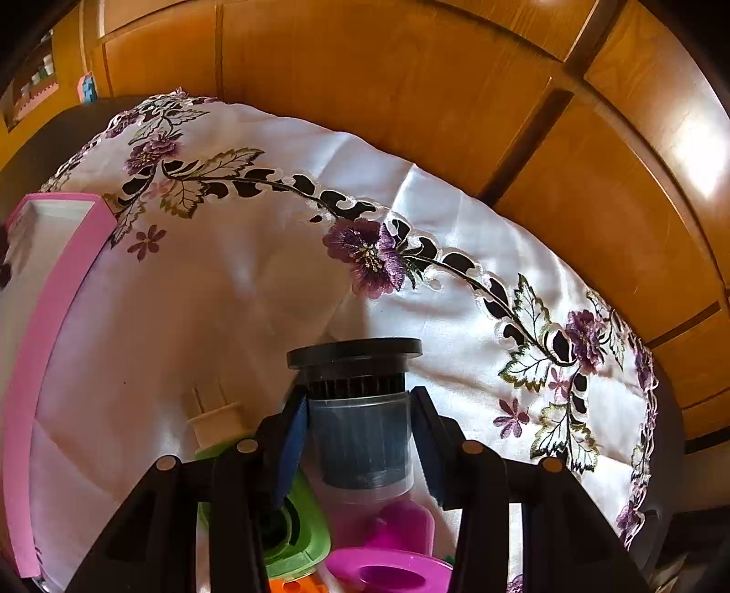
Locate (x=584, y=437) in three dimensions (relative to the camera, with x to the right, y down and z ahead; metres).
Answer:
(0.184, 0.097, 0.158)

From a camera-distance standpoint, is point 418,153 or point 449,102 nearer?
point 449,102

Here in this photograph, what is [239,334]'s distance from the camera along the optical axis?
0.137m

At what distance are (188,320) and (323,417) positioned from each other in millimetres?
93

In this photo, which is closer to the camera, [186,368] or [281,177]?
[186,368]

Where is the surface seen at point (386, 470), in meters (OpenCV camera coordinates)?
(0.011, 0.057, 0.095)

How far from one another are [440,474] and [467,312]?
124mm

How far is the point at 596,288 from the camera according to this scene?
276mm

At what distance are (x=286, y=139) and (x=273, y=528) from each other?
0.274 meters

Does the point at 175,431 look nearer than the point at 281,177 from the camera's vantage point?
Yes

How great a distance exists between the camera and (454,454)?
0.247 feet

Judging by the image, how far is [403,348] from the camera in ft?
0.337

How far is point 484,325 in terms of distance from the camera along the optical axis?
0.174 metres

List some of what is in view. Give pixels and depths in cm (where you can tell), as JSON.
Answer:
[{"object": "black flanged cap", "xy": [354, 356], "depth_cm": 9.7}, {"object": "magenta ring", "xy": [388, 570]}, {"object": "embroidered white cloth", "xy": [274, 283], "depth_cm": 15.2}]

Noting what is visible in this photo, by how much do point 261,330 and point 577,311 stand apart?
0.262 metres

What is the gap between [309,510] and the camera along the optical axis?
0.275 ft

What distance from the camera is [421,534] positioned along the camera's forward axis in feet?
0.298

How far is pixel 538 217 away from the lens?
0.256 metres
